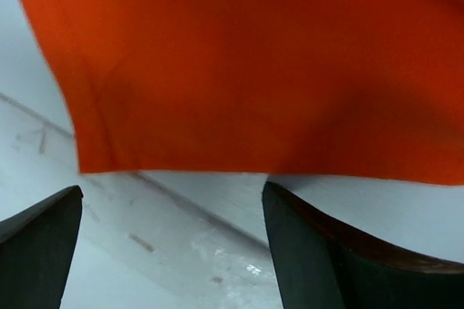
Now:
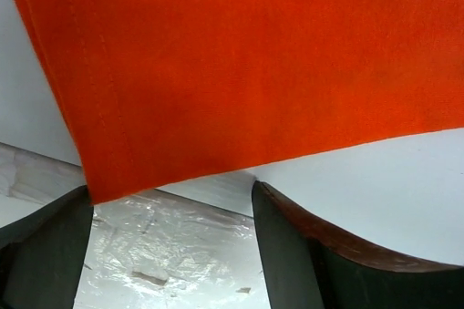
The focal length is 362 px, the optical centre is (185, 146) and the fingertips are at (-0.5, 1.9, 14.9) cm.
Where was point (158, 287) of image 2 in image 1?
[148, 253]
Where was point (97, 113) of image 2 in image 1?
[83, 103]
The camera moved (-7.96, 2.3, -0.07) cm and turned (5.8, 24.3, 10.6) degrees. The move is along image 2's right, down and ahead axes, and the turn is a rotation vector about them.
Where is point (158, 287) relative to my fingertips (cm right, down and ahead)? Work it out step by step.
In image 1: (148, 253)
Lens distortion: small
With the camera's turn undone = (148, 253) rotated by (-5.8, -24.3, -10.6) degrees = (0, 335)
Disparity in x = 0 − 158 = -158 px
Pixels from centre = 0 − 185 = -185 px
Depth = (focal length × move right − pixels from centre × move ahead) / disparity = (362 × (-7.96) − (-185) × (-0.07)) / (-158) = (-2881.52 − 12.95) / (-158) = -2894.47 / (-158) = 18.3 cm
Right of the camera = (x − centre x) × depth / focal length = (158 − 185) × 18.3 / 362 = -1.4 cm
Down from the camera = (y − centre y) × depth / focal length = (287 − 146) × 18.3 / 362 = 7.1 cm
From the fingertips = (right, down, depth) − fingertips = (-1.4, 7.1, 18.3) − (-0.5, 1.9, 14.9) = (-0.9, 5.2, 3.4) cm
If I closed now, would that point be between the fingertips? no
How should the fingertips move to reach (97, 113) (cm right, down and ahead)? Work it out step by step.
In image 1: (83, 103)
Lens distortion: small
With the camera's turn undone = (83, 103) rotated by (-5.8, -24.3, -10.6) degrees = (-122, 175)
Disparity in x = -122 − 97 = -219 px
Pixels from centre = -122 − 185 = -307 px
Depth = (focal length × move right − pixels from centre × move ahead) / disparity = (362 × (-7.96) − (-307) × (-0.07)) / (-219) = (-2881.52 − 21.49) / (-219) = -2903.01 / (-219) = 13.3 cm
Right of the camera = (x − centre x) × depth / focal length = (97 − 185) × 13.3 / 362 = -3.2 cm
Down from the camera = (y − centre y) × depth / focal length = (113 − 146) × 13.3 / 362 = -1.2 cm
From the fingertips = (right, down, depth) − fingertips = (-3.2, -1.2, 13.3) − (-0.5, 1.9, 14.9) = (-2.7, -3.1, -1.6) cm
If I closed now, would that point be between the fingertips? no
